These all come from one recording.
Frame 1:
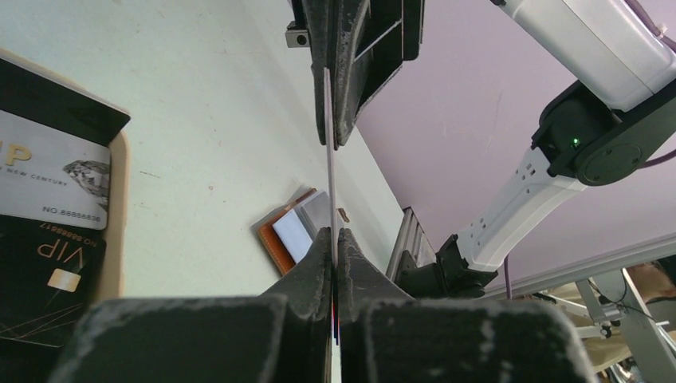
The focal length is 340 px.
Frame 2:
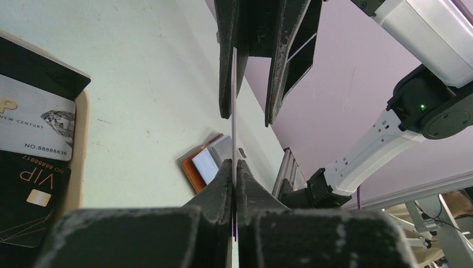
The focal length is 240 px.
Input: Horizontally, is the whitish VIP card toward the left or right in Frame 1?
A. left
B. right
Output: A
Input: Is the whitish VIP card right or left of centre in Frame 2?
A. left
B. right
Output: A
